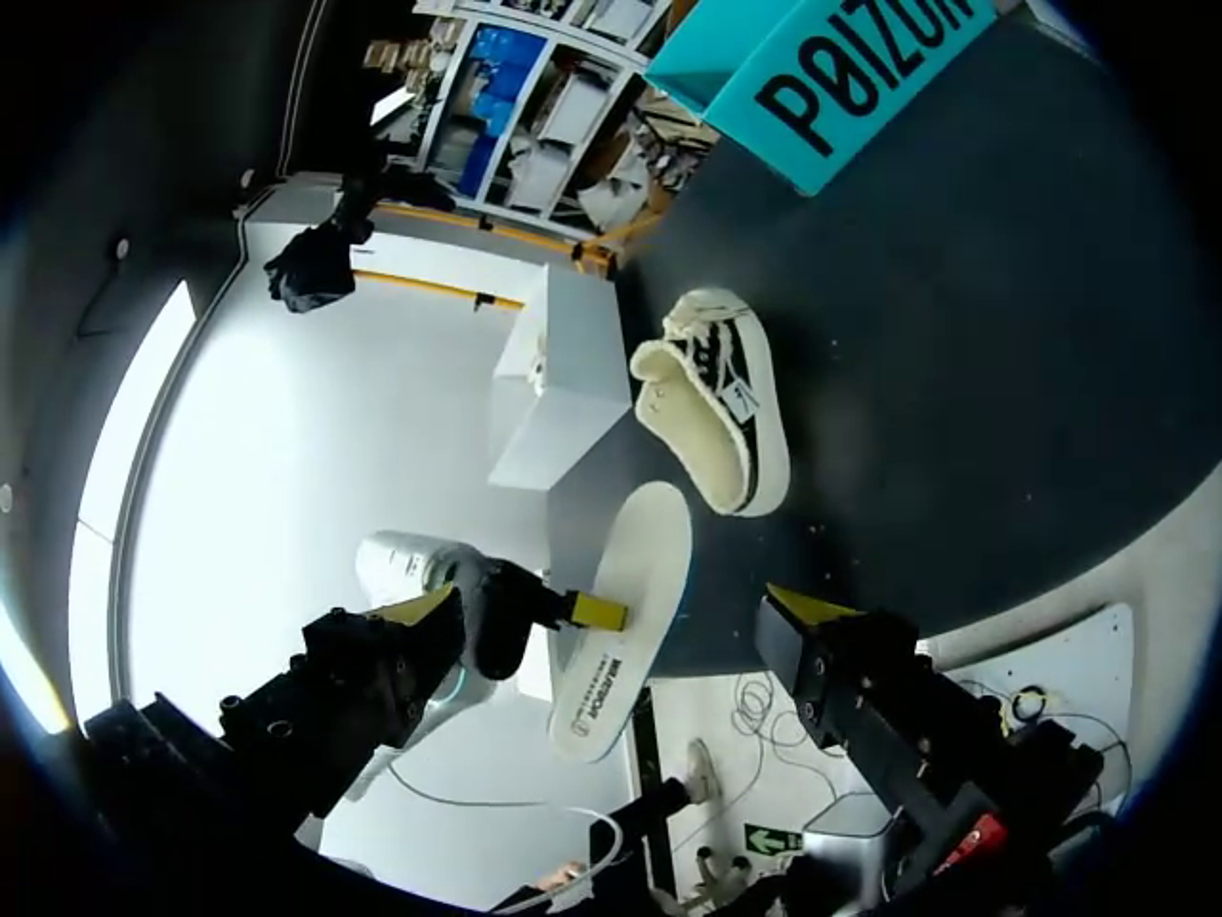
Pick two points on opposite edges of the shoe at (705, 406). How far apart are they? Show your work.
Actual size ≈ 13.4 cm
Edges: (638, 418), (775, 394)
Size in the image = √((775 − 638)² + (418 − 394)²) = 139 px
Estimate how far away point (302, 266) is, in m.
1.073
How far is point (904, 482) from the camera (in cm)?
23.9
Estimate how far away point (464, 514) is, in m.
1.642
